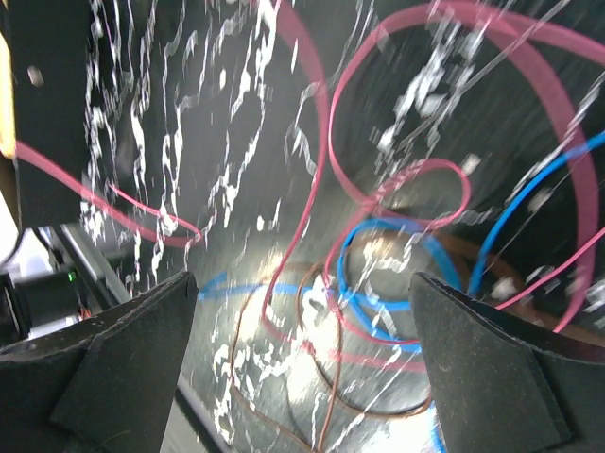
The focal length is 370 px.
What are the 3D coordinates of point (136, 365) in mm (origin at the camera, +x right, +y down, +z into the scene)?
(-44, 35, 95)

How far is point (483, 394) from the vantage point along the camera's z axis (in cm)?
8.7

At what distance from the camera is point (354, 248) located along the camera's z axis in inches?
7.16

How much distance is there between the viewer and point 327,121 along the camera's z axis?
0.583ft

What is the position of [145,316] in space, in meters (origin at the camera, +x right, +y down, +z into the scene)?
(-0.044, 0.023, 0.100)

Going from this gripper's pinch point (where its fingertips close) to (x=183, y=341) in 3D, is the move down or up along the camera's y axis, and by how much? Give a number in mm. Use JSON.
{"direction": "down", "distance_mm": 20}

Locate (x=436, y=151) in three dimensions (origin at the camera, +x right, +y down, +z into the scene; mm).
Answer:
(52, -31, 146)

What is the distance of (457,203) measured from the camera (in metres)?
0.145

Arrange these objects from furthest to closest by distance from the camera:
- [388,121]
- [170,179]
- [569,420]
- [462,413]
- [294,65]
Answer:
[170,179] → [294,65] → [388,121] → [462,413] → [569,420]

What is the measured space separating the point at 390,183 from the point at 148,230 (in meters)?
0.241

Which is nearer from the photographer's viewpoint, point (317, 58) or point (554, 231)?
point (554, 231)

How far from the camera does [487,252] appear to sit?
141 mm

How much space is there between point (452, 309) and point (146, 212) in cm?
28.5

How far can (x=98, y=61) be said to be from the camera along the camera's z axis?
1.075ft

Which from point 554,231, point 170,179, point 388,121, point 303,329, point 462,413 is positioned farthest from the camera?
point 170,179

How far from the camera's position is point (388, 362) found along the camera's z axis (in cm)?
18.2

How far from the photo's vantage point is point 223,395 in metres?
0.297

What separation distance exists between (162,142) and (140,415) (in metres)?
0.228

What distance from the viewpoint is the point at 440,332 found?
113 millimetres

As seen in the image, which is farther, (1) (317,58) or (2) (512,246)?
(1) (317,58)

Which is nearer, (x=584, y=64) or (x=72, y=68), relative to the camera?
(x=584, y=64)

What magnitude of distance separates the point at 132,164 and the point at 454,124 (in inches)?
10.89

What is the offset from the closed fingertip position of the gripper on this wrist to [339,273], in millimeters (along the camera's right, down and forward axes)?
(19, 3, 42)

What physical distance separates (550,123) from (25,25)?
1.059 ft

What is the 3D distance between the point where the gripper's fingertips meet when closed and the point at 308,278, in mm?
58

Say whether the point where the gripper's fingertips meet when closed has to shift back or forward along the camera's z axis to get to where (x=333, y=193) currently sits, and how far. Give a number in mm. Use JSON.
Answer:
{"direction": "forward", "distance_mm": 35}

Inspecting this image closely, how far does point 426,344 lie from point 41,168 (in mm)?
343
